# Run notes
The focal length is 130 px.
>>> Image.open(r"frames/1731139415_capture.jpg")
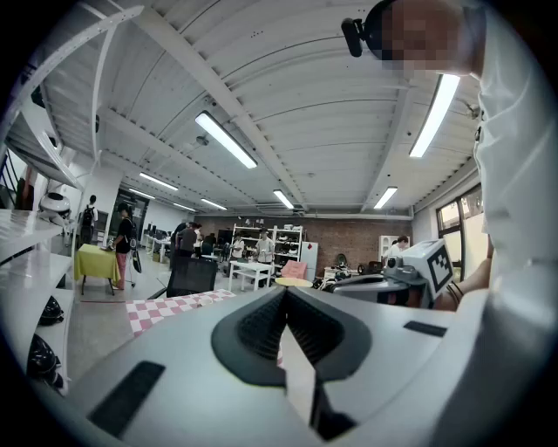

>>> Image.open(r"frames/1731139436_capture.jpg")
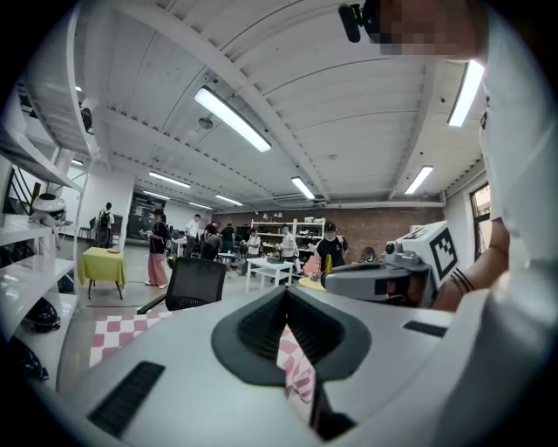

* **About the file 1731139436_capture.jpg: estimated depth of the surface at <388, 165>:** 2.18 metres
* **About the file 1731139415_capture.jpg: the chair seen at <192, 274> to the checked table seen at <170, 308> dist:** 0.66 metres
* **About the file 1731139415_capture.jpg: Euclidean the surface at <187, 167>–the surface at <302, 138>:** 2.68 metres
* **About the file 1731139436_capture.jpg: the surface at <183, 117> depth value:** 1.48 metres
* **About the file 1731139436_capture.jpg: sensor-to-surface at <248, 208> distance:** 5.28 metres
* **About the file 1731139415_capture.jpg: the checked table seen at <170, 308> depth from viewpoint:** 0.57 metres
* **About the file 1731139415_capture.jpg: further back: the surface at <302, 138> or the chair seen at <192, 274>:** The surface at <302, 138>
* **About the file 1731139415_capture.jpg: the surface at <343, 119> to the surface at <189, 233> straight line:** 4.15 metres
